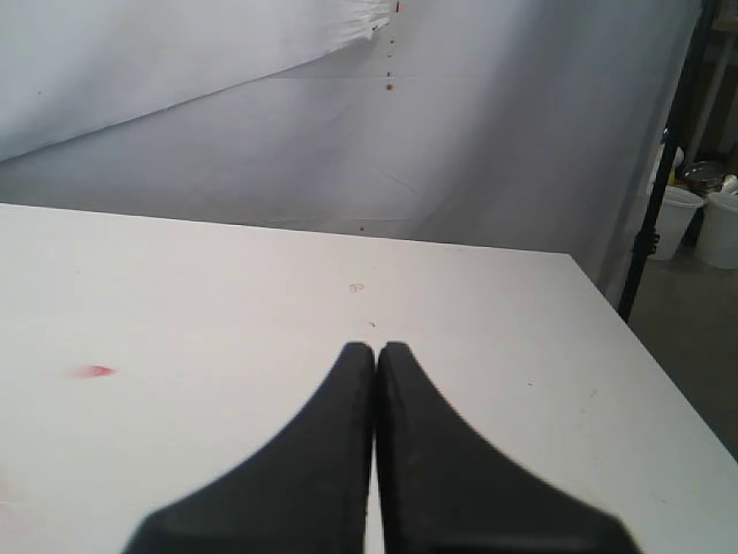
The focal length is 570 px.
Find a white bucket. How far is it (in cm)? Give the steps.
Pixel: (716, 251)
Endpoints: (716, 193), (716, 267)
Size in the image = 267 - 193 = 74 px
Real size ~ 33.5 cm
Depth = focal length * real size / size in the image = 570 * 33.5 / 74 = 258.0 cm
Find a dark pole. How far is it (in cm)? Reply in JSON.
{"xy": [647, 237], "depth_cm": 96.5}
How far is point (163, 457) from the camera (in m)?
0.365
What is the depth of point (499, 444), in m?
0.410
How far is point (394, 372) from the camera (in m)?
0.100
